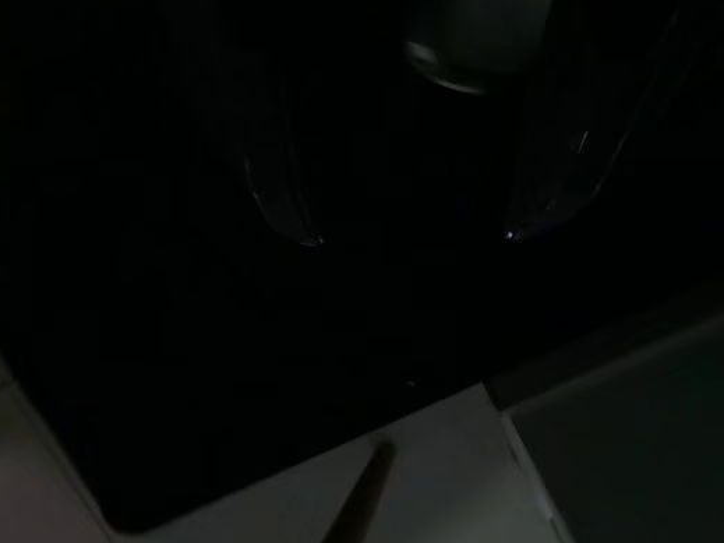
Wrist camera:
Is the distance from the camera to the point at (526, 208) smaller than the distance from the camera to the point at (251, 99)?
No
What's the z-distance of the point at (269, 194) from the camera (inches)?
Somewhere near 3.4 inches.
depth from camera for the point at (565, 182)
I need it in inches.
It's roughly 3.4 inches from the lens.
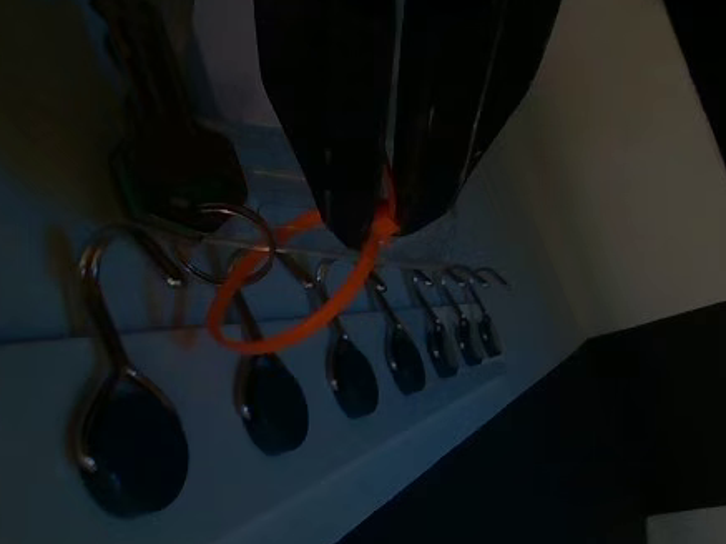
Is the distance from the camera to the point at (266, 17) smaller than the distance from the camera to the point at (343, 330)?
Yes
What's the z-distance of the point at (42, 162) from the camera (inches)?
Somewhere near 4.1 inches.
depth from camera for the point at (210, 306)
I need it in inches.
It's roughly 5.1 inches from the lens.
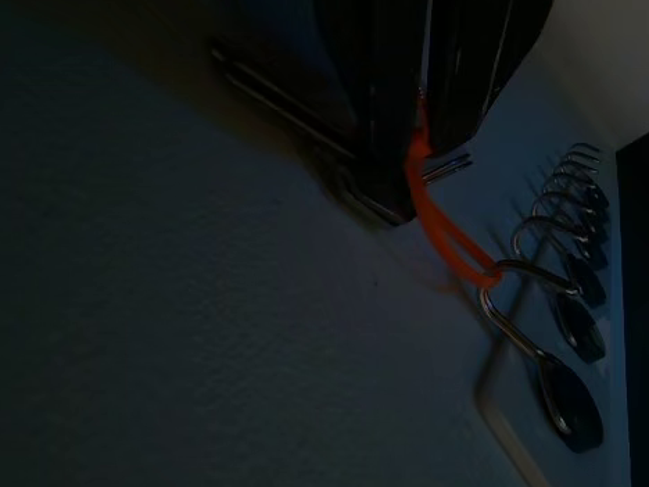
Is the distance from the camera to the point at (382, 176) smaller than the distance from the camera to the point at (178, 169)?
No
What's the z-distance of the point at (39, 222) from the camera (inches)?
Somewhere near 2.5 inches.
depth from camera for the point at (230, 179)
I need it in inches.
It's roughly 3.2 inches from the lens.
